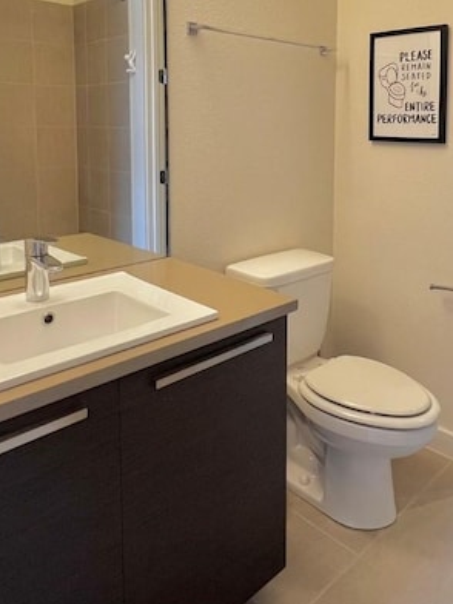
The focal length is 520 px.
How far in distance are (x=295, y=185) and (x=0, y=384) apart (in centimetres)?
139

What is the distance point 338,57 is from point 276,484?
161 centimetres

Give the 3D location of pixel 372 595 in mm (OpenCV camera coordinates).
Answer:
(420, 759, 1627)

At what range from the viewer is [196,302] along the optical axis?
4.41 ft

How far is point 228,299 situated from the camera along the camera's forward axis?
1378 millimetres

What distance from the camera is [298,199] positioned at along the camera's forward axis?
2.09 metres

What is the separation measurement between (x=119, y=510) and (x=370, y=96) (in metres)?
1.63

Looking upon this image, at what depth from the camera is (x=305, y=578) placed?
1704 millimetres

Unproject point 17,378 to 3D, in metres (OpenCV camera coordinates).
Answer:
(-0.33, 0.10, 0.99)

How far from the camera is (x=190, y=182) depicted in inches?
68.4

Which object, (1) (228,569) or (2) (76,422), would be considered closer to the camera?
(2) (76,422)

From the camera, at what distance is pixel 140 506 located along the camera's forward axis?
3.94 ft

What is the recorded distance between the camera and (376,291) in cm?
219

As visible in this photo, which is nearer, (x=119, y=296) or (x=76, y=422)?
(x=76, y=422)

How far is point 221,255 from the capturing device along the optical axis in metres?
1.91

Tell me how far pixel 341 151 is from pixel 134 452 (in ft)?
4.95

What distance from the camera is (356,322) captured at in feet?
7.61

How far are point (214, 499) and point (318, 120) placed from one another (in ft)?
4.71

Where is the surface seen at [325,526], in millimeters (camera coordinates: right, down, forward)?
(344, 678, 1882)

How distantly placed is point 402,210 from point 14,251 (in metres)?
1.37

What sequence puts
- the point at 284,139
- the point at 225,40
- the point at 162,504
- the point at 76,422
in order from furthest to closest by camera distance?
the point at 284,139 → the point at 225,40 → the point at 162,504 → the point at 76,422

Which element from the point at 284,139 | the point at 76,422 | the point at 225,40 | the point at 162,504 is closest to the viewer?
the point at 76,422

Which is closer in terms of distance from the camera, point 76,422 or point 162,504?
point 76,422
